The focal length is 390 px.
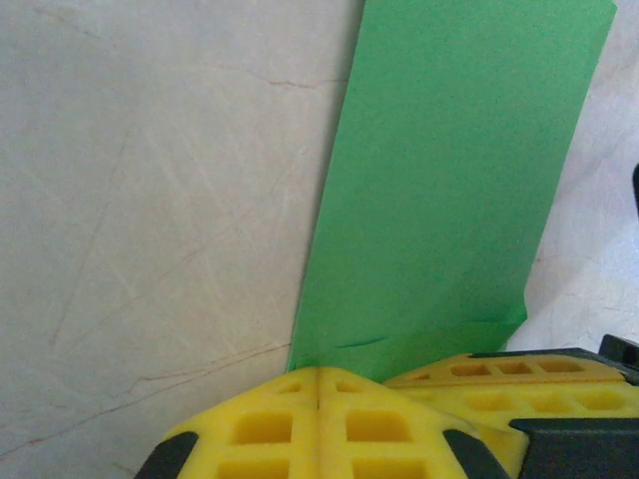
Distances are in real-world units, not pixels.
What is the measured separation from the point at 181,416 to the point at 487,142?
0.325ft

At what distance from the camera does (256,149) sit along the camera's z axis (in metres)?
0.069

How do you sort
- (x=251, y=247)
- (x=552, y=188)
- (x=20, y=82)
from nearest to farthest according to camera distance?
(x=20, y=82) < (x=251, y=247) < (x=552, y=188)

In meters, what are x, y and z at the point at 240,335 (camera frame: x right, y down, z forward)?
(-0.015, 0.019, 0.078)

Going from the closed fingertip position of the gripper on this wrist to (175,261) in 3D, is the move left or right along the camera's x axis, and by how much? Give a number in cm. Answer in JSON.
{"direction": "left", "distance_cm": 2.4}

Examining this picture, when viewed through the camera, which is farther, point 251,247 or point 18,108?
point 251,247

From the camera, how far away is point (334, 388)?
78 mm

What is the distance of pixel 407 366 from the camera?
0.114 metres

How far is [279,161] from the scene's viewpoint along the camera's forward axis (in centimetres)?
7.2

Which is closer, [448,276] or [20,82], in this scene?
[20,82]

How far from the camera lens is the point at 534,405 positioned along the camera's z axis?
0.091 metres

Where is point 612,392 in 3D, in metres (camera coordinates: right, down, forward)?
(0.070, 0.036, 0.091)

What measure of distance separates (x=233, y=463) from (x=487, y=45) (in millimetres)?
103

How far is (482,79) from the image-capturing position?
97mm

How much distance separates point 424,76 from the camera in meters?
0.085

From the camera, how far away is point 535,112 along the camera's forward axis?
0.113 metres

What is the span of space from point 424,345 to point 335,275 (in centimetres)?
4.6

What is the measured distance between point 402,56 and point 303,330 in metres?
0.062

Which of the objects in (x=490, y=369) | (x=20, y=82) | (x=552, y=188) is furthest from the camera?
(x=552, y=188)

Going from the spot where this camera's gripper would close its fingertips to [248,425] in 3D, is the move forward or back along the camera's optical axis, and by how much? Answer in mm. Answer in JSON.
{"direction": "back", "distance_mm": 22}

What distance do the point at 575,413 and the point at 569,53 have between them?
9.9 cm

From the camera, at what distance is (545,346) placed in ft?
0.550

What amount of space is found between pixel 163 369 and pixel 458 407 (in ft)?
0.214

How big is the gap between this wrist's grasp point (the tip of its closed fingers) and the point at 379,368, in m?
0.022

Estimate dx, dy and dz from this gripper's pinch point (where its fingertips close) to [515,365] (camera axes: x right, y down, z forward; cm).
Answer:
(5.8, 0.1, 2.1)

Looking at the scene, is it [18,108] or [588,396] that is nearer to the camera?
[18,108]

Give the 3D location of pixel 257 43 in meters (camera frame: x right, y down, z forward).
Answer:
(-0.009, -0.032, 0.064)
